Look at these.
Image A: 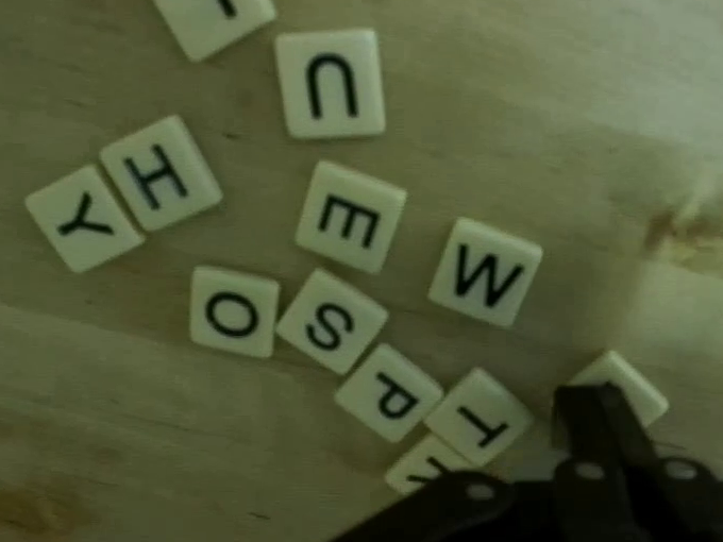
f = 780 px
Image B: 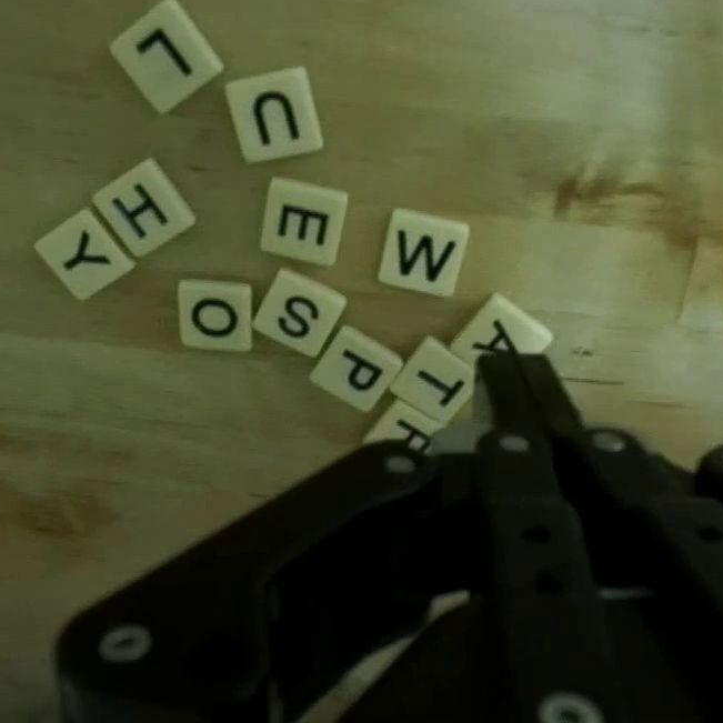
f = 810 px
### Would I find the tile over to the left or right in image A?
Left.

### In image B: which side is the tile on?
Left.

